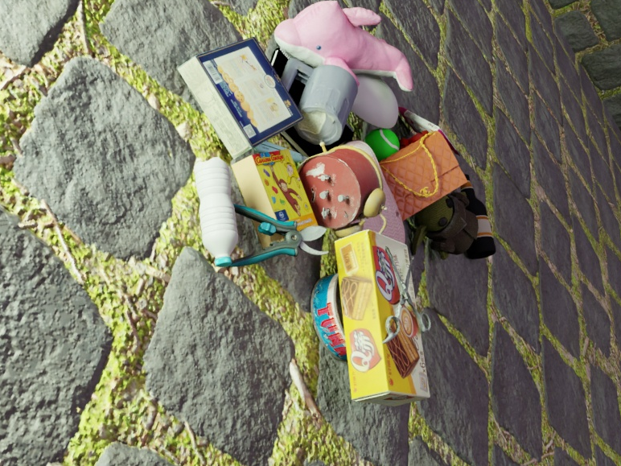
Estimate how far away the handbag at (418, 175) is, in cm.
128.8
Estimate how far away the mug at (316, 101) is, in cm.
115.5
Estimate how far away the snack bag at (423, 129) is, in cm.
143.9
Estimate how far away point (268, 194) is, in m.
1.011
